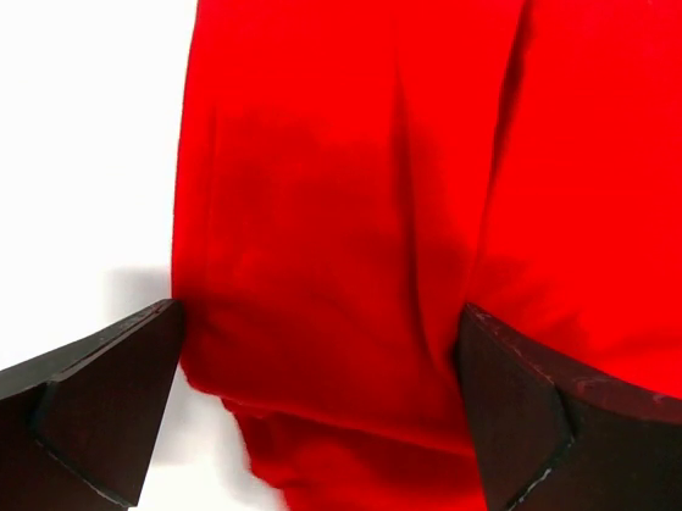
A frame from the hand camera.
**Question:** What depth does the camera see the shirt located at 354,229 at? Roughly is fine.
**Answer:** 14 centimetres

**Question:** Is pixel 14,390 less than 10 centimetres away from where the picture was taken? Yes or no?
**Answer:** yes

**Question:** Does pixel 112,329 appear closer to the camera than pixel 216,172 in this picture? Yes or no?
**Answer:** yes

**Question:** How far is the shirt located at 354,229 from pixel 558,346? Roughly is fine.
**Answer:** 7 centimetres

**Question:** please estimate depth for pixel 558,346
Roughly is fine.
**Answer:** 15 centimetres

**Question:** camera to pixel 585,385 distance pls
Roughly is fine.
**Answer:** 8 centimetres

